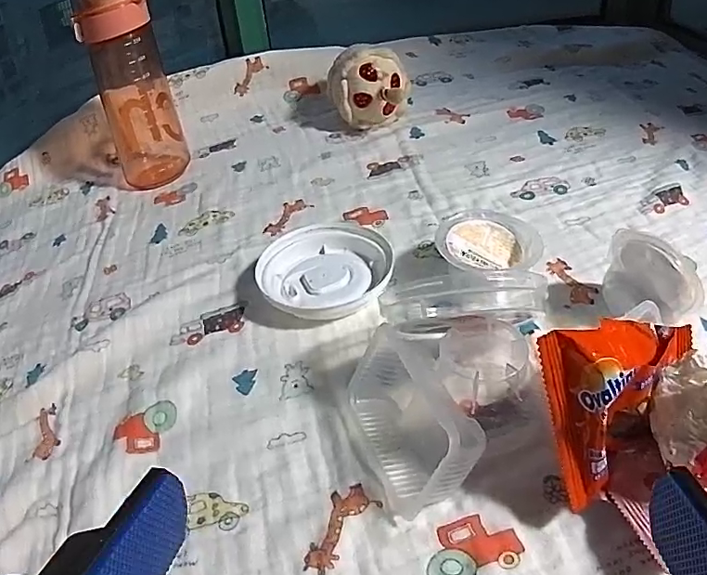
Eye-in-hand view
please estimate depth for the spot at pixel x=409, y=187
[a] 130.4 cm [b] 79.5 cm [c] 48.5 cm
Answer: [c] 48.5 cm
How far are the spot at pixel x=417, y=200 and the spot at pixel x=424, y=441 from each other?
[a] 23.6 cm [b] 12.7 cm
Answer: [a] 23.6 cm
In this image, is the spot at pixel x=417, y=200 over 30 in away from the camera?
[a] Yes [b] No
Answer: [b] No
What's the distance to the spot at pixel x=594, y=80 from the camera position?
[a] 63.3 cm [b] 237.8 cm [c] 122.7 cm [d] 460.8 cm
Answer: [a] 63.3 cm
